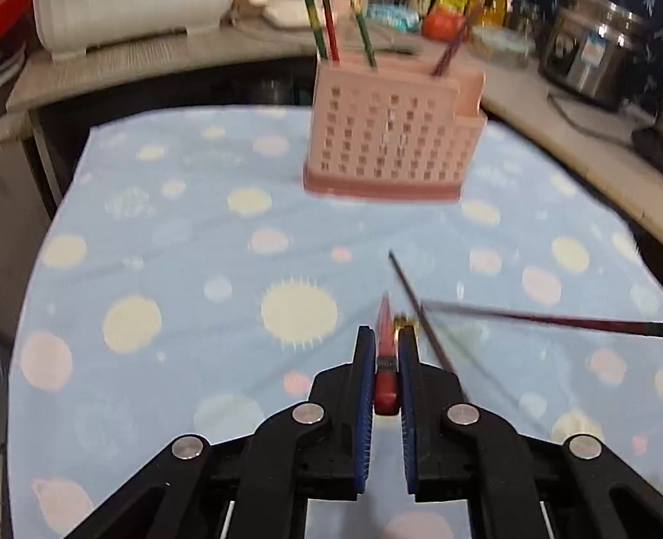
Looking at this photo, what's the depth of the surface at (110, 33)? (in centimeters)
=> Around 51.9 cm.
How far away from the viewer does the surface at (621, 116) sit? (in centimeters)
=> Around 73.4 cm.
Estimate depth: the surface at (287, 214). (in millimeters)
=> Around 393 mm.
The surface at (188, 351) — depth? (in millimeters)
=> Around 279 mm.
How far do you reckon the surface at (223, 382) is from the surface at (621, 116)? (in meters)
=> Around 1.024 m.
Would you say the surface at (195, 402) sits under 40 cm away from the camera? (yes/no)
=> Yes.
